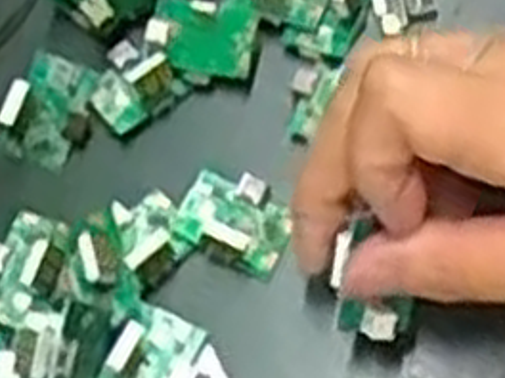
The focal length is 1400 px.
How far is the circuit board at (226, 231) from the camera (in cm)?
38.4
